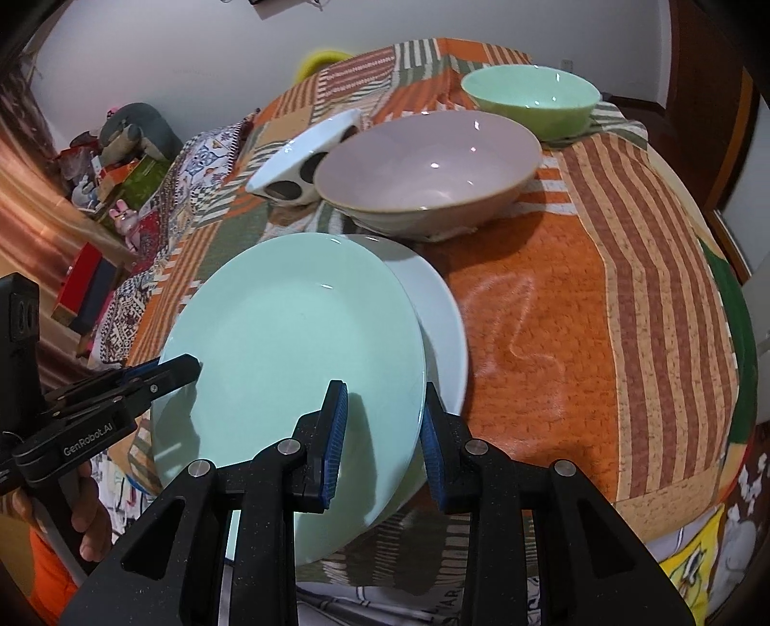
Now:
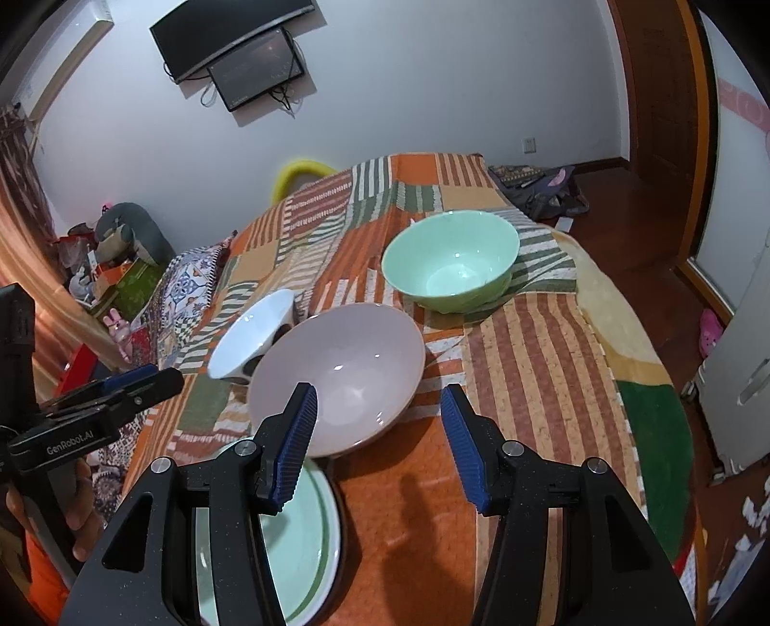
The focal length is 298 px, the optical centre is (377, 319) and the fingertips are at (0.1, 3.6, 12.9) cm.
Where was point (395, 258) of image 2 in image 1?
[476, 85]
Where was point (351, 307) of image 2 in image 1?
[434, 112]
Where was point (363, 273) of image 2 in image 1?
[431, 104]
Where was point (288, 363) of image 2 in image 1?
[359, 161]
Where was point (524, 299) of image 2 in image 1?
[607, 137]
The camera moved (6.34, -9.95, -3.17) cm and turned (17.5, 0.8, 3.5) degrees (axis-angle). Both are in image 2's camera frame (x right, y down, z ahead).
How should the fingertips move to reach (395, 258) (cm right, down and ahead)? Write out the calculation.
Same point in image 1: (476, 85)
Lens distortion: too large to triangulate
Estimated depth ≈ 32.2 cm
Right of the camera = (x - centre x) · depth / focal length = (395 - 377) · 32.2 / 298 = 1.9 cm
Down from the camera = (y - centre y) · depth / focal length = (258 - 319) · 32.2 / 298 = -6.6 cm
Offset = (right, down, depth) - fingertips = (1.9, -6.6, 32.2) - (0.1, 3.6, 12.9) = (1.8, -10.2, 19.3) cm
Between the fingers? no
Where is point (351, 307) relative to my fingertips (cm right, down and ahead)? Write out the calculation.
Same point in image 1: (434, 112)
Lens distortion: too large to triangulate
Estimated depth ≈ 28.5 cm
Right of the camera = (x - centre x) · depth / focal length = (351 - 377) · 28.5 / 298 = -2.5 cm
Down from the camera = (y - centre y) · depth / focal length = (307 - 319) · 28.5 / 298 = -1.1 cm
Offset = (right, down, depth) - fingertips = (-2.5, -1.1, 28.5) - (0.1, 3.6, 12.9) = (-2.6, -4.7, 15.6) cm
Between the fingers? no
